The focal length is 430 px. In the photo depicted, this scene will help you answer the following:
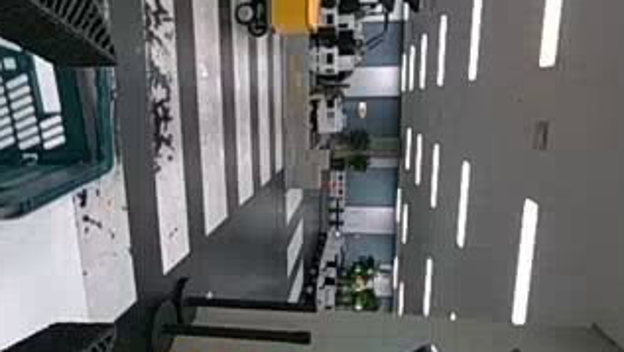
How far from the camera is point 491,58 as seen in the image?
529.9 centimetres

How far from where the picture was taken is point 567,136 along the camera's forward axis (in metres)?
3.361

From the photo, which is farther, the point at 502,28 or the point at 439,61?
the point at 439,61

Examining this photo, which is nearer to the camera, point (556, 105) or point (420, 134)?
point (556, 105)

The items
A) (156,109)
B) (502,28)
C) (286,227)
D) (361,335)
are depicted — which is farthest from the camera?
(286,227)

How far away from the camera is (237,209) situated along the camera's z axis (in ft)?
13.081

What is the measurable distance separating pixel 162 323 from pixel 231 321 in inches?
28.95

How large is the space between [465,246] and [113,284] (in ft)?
17.115

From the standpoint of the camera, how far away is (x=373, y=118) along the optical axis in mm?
13743

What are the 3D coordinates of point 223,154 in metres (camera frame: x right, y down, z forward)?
(-0.752, -0.181, 3.567)

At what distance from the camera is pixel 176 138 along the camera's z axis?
2.621 m

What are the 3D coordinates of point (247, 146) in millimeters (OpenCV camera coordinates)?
(-668, -298, 4330)

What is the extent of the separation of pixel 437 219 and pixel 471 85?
112.81 inches

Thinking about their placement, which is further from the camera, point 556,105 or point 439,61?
point 439,61

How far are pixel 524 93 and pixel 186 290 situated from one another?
11.639 ft

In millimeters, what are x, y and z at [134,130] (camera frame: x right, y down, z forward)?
(-909, -232, 2134)

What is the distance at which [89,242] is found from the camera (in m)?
1.749

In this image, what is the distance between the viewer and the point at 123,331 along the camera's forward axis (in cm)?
202.2

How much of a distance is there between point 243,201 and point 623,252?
2.972m

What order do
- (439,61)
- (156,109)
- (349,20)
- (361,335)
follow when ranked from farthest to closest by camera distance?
(349,20), (439,61), (361,335), (156,109)

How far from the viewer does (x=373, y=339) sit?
8.810ft

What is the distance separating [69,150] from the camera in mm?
371

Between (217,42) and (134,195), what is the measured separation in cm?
172.8
